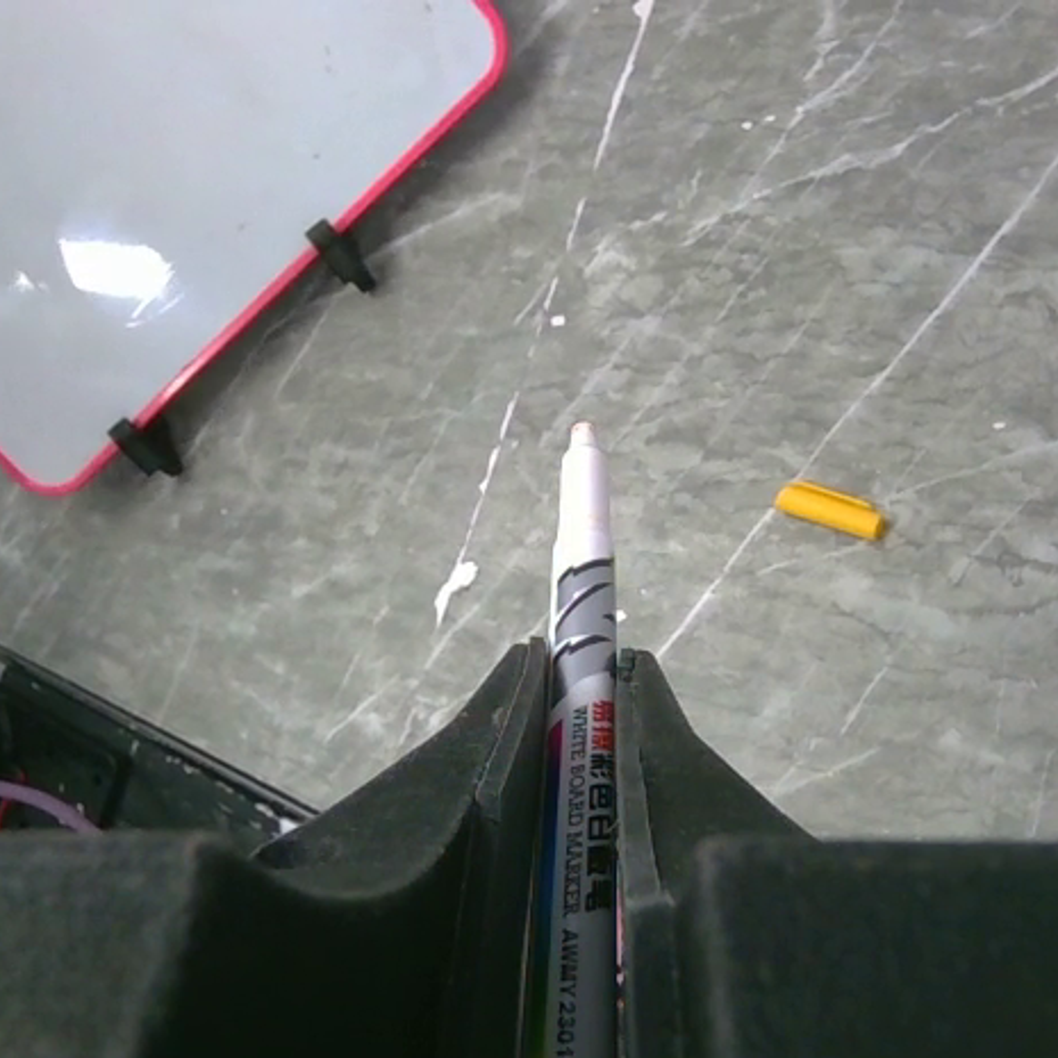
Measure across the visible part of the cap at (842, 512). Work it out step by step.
Actual size ≈ 4.6 cm
Edge pixels: (779, 492), (889, 528)
Size in the image = √((889 − 779)² + (528 − 492)²) = 116 px
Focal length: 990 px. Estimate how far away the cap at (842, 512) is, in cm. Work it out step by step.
Depth = focal length × actual size ÷ size in the image = 990 × 4.6 ÷ 116 = 39.3 cm
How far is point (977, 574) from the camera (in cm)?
37.3
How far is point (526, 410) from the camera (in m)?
0.461
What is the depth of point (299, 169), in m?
0.497
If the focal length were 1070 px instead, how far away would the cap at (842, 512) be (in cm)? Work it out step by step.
Depth = focal length × actual size ÷ size in the image = 1070 × 4.6 ÷ 116 = 42.4 cm
